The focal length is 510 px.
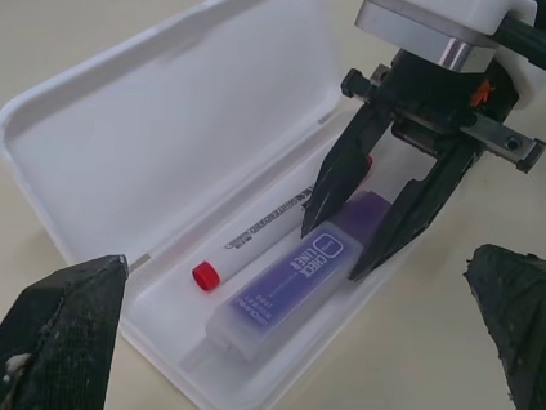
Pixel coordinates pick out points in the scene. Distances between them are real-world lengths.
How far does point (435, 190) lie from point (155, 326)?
0.460 ft

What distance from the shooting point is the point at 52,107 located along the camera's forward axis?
20.8 centimetres

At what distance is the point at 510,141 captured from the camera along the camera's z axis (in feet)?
0.69

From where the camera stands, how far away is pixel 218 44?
26.2cm

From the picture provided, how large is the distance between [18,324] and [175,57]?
198 mm

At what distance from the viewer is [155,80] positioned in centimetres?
24.0

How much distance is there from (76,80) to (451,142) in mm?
163

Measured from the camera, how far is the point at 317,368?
22.4 cm

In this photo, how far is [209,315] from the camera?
23.7 cm

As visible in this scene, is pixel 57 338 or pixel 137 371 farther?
pixel 137 371

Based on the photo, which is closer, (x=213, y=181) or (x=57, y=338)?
(x=57, y=338)

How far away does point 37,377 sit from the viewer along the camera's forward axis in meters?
0.06

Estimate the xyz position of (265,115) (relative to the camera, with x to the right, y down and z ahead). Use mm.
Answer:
(-4, -51, 292)

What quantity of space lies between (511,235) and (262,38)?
0.17 m

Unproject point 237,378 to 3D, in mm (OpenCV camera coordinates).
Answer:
(-15, 75, 218)

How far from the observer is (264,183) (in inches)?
11.57

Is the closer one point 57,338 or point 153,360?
point 57,338

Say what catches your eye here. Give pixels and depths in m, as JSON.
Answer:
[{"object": "red marker", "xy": [235, 252], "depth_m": 0.260}, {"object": "highlighter", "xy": [292, 286], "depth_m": 0.227}]
